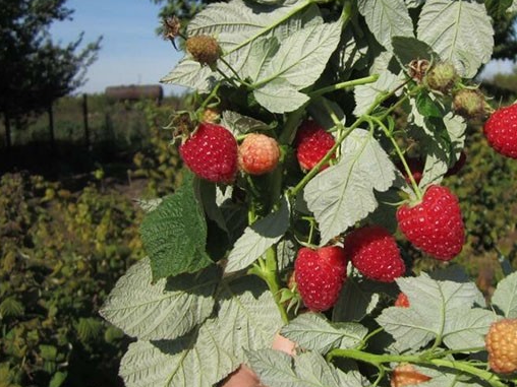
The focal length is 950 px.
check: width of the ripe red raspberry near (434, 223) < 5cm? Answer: yes
